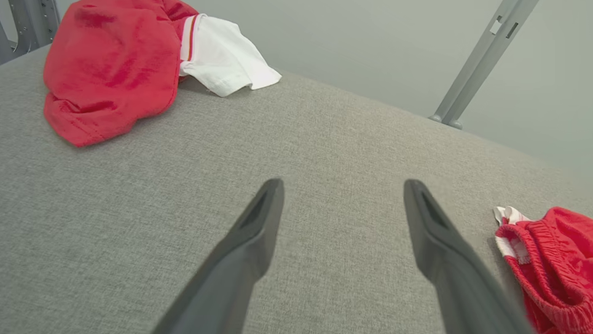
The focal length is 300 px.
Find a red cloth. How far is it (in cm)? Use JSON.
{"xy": [111, 63], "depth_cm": 25.0}
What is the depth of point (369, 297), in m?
0.201
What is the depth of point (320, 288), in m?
0.196
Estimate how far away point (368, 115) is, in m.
0.380
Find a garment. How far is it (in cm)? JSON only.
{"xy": [223, 61], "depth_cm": 31.2}
